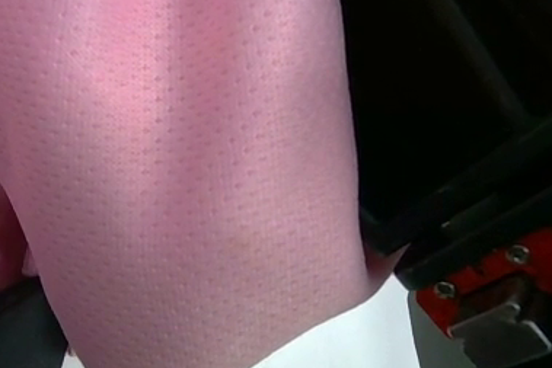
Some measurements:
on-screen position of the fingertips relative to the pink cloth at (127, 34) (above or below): below
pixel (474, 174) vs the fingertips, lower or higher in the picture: higher
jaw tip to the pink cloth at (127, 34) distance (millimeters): 93
